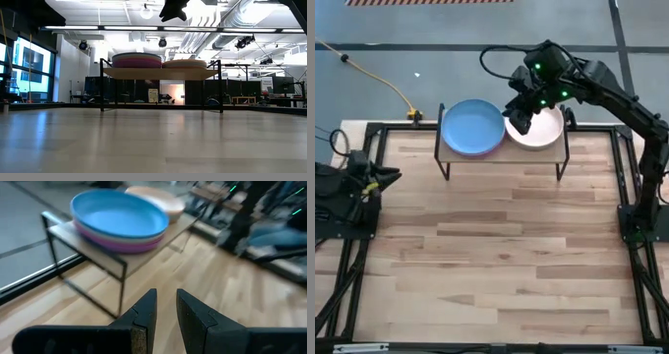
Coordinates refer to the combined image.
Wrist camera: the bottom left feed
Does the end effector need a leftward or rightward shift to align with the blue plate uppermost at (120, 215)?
Left.

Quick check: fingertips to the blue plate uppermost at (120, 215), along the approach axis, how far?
288 millimetres.

